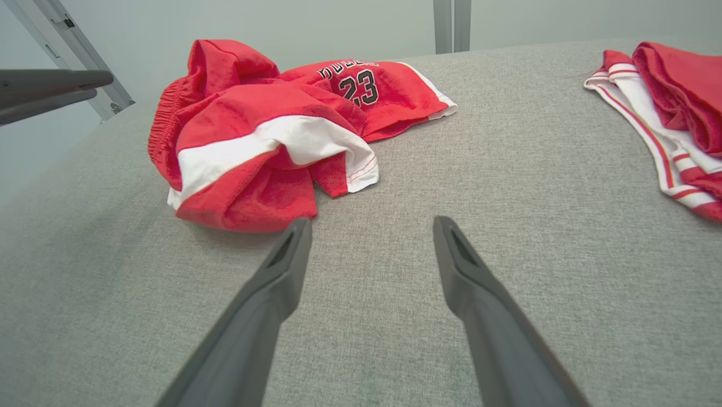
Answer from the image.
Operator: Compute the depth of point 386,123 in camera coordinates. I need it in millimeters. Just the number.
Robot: 278
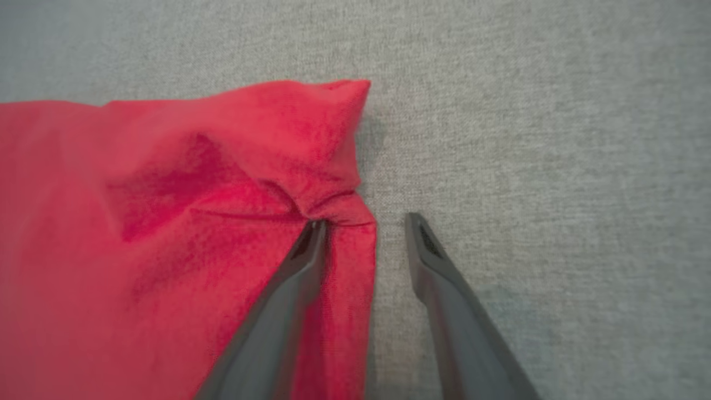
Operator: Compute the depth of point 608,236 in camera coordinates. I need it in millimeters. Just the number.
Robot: 79
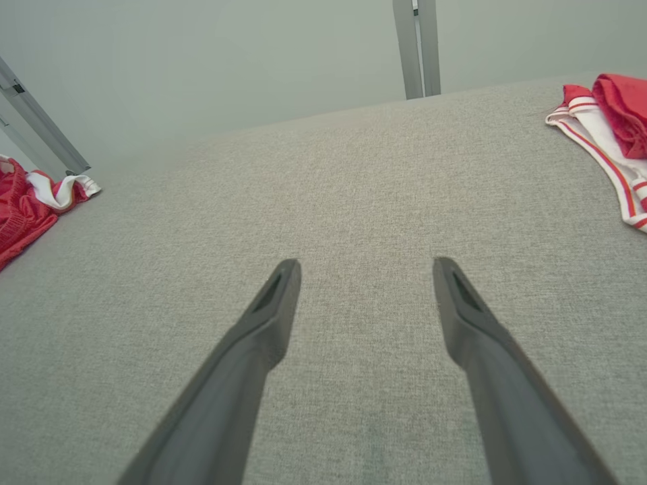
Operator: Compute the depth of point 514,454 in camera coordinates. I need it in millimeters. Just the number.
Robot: 55
